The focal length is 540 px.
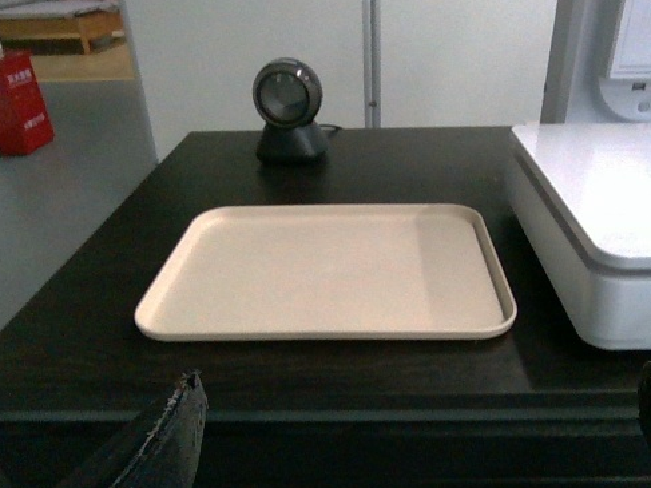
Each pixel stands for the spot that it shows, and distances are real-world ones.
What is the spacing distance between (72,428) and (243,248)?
22.1cm

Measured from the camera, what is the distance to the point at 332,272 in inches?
19.45

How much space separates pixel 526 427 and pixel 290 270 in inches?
9.77

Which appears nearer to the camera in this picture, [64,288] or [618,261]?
[618,261]

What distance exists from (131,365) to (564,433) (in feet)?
1.021

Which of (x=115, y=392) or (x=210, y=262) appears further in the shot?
(x=210, y=262)

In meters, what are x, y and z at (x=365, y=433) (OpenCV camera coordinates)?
(0.027, 0.129, 0.359)

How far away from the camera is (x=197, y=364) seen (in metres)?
0.402

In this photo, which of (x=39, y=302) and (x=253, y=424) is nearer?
(x=253, y=424)

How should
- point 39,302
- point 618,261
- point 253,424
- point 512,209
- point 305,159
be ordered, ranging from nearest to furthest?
point 618,261 < point 253,424 < point 39,302 < point 512,209 < point 305,159

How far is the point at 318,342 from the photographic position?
0.413m

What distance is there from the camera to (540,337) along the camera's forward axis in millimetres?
391

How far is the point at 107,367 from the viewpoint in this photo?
0.406 m

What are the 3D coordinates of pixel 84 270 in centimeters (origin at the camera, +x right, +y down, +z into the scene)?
(-22.9, 2.6, 53.3)

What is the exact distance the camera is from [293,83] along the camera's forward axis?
0.709m

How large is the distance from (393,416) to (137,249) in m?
0.334

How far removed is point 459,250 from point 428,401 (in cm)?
19.3

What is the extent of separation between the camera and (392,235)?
21.42 inches

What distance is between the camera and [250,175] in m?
0.718

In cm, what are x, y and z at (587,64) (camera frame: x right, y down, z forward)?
(30.2, -20.8, 60.0)

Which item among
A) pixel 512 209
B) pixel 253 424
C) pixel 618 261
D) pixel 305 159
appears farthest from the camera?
pixel 305 159

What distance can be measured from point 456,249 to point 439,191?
0.454ft

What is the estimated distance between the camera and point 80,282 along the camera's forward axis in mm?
513
